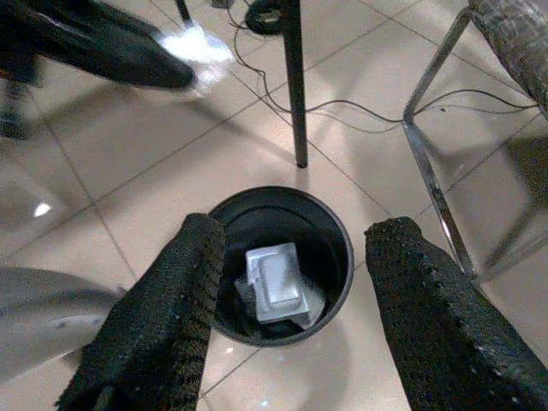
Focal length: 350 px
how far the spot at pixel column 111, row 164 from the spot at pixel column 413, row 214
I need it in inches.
~30.1in
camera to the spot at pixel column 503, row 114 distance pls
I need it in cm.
It's about 87.1cm away.
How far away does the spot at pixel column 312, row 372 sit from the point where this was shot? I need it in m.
It's about 0.639m away.
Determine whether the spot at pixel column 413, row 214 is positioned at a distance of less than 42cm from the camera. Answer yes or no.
No
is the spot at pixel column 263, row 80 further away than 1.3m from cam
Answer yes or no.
No
